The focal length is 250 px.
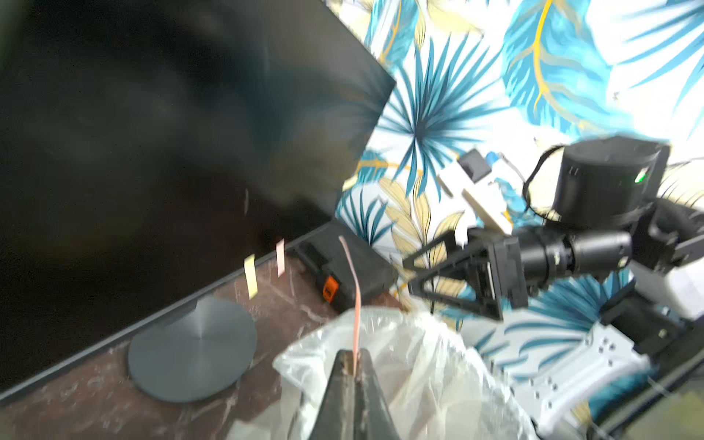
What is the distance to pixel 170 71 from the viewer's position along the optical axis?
0.157m

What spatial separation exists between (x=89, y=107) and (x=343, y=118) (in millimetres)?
311

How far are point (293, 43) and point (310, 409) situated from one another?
291 millimetres

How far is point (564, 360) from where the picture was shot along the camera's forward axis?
41.2cm

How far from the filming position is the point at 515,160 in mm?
653

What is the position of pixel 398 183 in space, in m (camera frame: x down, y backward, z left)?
(-0.114, -0.844, -0.161)

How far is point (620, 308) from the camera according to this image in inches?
15.62

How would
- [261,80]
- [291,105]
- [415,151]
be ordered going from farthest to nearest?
1. [415,151]
2. [291,105]
3. [261,80]

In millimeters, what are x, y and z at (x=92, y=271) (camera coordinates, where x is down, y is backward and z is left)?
(36, -183, 193)

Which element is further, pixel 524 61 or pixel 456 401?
pixel 524 61

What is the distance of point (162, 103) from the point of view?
0.163 meters

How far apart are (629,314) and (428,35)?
0.767 meters

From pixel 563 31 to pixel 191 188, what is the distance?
32.18 inches

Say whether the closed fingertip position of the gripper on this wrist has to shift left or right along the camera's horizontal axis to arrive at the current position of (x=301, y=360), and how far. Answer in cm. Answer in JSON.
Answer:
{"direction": "left", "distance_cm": 4.2}

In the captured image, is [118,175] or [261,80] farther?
[261,80]

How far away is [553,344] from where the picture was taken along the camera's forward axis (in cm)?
66.1

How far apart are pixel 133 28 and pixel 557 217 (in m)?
0.360

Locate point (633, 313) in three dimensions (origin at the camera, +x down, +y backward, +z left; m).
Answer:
(0.138, -0.385, -0.442)

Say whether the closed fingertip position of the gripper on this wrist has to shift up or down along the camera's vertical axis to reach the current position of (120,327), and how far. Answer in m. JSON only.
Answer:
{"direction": "down", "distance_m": 0.047}

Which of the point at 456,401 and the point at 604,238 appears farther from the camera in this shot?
the point at 456,401

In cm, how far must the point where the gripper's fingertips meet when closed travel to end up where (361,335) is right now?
19.4

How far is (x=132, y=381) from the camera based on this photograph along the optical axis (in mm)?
370

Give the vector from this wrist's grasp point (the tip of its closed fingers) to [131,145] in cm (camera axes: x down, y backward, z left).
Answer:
(-9.6, -6.5, 14.3)

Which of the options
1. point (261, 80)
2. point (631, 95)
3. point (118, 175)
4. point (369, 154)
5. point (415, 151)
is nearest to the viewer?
point (118, 175)

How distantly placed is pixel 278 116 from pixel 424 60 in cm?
66.4

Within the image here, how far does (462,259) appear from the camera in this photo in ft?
0.741

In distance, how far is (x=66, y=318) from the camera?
185mm
